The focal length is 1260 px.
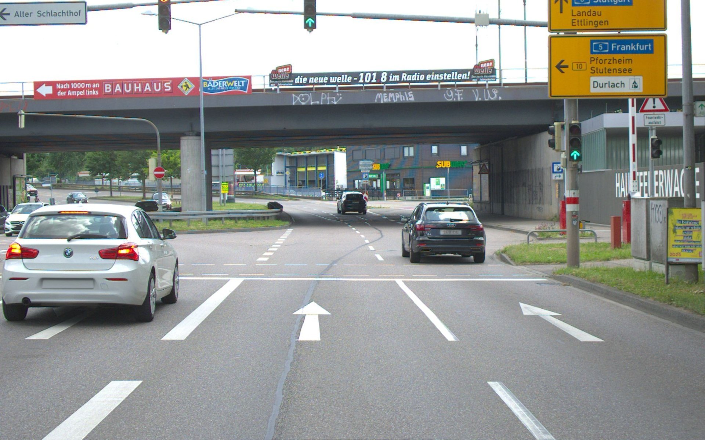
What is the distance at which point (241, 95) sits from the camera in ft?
221

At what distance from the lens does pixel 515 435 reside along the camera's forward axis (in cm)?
822

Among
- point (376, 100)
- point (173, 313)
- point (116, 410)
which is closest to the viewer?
point (116, 410)

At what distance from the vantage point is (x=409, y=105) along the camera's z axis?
68.6 m

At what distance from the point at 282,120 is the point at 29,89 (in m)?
13.8

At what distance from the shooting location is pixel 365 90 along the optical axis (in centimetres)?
6685

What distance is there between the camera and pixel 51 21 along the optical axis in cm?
2647

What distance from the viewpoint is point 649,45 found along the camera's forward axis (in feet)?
86.8

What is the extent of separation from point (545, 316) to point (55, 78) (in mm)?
56089

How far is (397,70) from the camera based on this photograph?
66.5 m

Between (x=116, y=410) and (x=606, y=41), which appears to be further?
(x=606, y=41)

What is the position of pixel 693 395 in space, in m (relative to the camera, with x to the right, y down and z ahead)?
(2.72, 1.42, 9.98)

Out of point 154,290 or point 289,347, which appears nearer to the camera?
point 289,347

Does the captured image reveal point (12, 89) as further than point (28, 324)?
Yes

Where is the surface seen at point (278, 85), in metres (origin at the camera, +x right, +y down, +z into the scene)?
(-3.86, -6.95, 67.60)

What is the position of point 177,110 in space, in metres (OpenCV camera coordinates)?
(-9.60, -5.84, 69.99)

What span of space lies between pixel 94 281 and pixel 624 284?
9.10 meters

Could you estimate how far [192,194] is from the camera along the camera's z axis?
6922 centimetres

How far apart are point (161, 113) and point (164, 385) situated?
6105 centimetres

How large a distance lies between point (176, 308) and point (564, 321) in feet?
17.2

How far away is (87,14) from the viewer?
1041 inches

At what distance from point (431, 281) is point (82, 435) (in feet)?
50.5

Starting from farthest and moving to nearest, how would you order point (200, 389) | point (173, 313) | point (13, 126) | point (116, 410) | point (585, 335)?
point (13, 126) > point (173, 313) > point (585, 335) > point (200, 389) > point (116, 410)
